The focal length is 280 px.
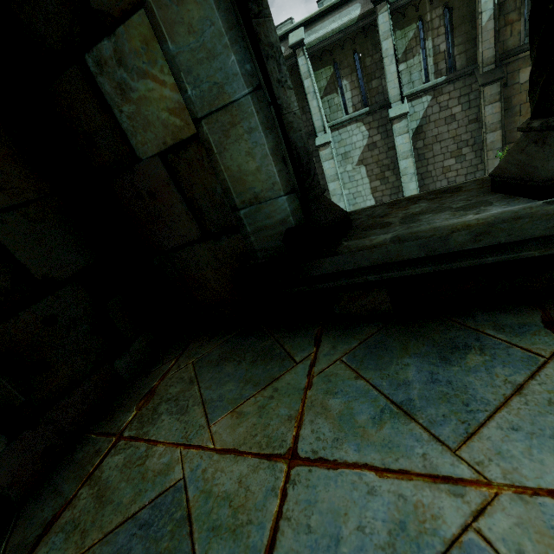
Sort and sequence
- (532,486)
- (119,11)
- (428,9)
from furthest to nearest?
(428,9)
(119,11)
(532,486)

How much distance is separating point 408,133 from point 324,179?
15.3ft

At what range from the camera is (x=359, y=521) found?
0.71 metres

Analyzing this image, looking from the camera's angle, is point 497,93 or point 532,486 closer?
point 532,486

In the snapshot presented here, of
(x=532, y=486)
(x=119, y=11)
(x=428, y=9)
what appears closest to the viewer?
(x=532, y=486)

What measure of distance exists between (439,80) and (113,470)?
16.9 meters

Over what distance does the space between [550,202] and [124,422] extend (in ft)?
6.30

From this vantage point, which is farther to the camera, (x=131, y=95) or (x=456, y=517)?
(x=131, y=95)

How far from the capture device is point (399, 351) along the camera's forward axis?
1.12 meters

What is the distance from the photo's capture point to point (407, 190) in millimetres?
14508

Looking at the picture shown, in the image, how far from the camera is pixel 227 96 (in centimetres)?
104

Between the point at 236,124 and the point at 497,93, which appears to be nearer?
the point at 236,124

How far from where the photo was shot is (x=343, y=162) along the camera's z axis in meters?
15.3

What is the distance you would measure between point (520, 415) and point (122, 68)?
5.94 feet

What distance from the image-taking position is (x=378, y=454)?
2.71 feet

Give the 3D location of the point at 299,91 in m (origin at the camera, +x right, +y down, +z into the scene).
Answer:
(1.15, -9.64, 14.38)

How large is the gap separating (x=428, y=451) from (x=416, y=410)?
0.42 feet

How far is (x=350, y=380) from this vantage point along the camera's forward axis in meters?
1.08

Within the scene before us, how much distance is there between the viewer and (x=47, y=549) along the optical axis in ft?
3.07

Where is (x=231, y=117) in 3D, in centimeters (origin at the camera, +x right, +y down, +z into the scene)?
(-18, -62, 107)

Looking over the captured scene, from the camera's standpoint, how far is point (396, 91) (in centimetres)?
1291

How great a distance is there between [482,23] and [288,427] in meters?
16.8

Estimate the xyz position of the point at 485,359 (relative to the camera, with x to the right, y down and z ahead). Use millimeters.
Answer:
(721, 286, 960)
